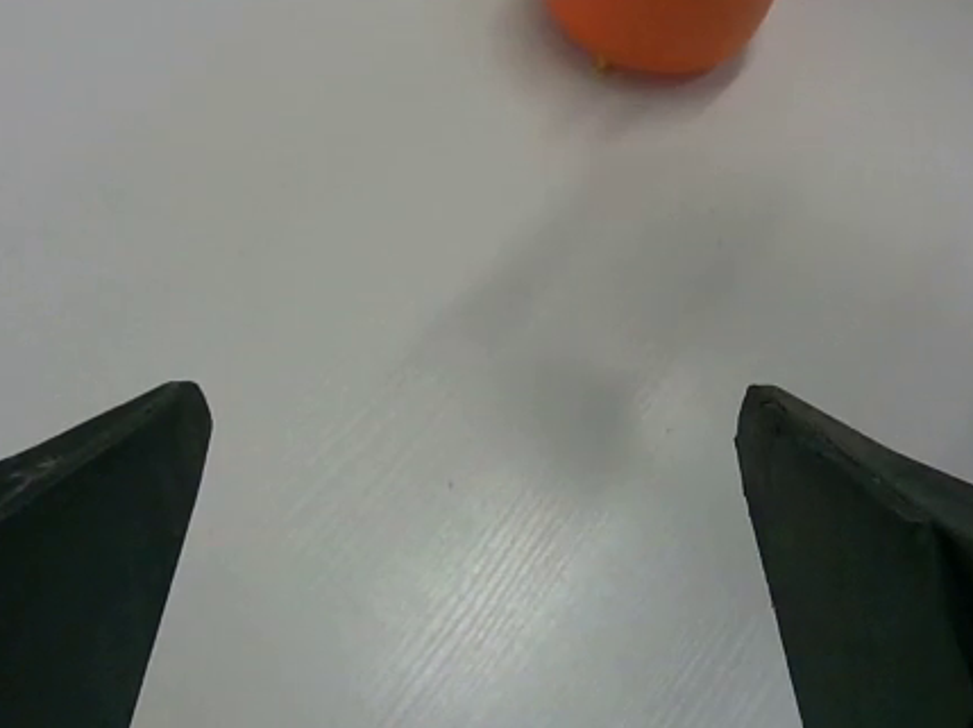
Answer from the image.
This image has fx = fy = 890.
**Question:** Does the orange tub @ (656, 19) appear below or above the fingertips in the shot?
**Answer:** above

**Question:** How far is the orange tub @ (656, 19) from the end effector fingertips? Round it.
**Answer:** ~0.40 m

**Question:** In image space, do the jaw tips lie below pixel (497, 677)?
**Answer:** no

